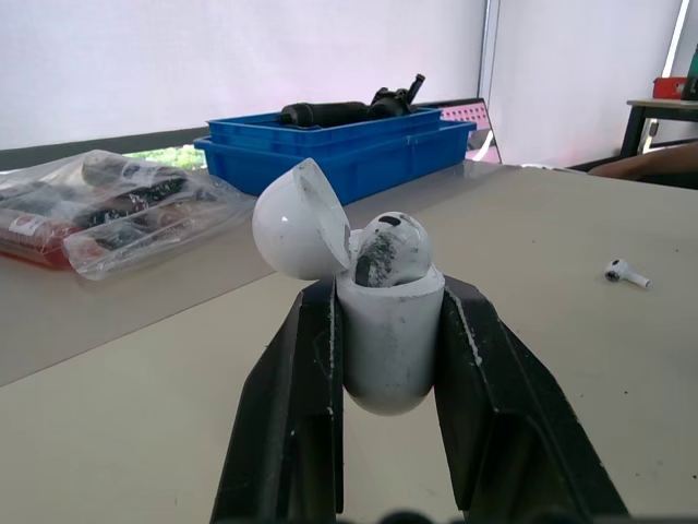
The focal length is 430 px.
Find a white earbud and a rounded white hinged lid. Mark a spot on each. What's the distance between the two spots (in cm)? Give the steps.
White earbud: at (618, 270), depth ~ 29.7 cm
Rounded white hinged lid: at (299, 218), depth ~ 7.1 cm
Offset in the image plane ~ 19.5 cm
Depth offset = 29.7 - 7.1 = 22.6 cm
Total distance = sqrt(offset in the image plane**2 + depth offset**2) = sqrt(19.5**2 + 22.6**2) = 29.8 cm
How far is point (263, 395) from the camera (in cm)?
6.3
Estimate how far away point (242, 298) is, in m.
0.288
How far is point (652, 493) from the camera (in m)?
0.150
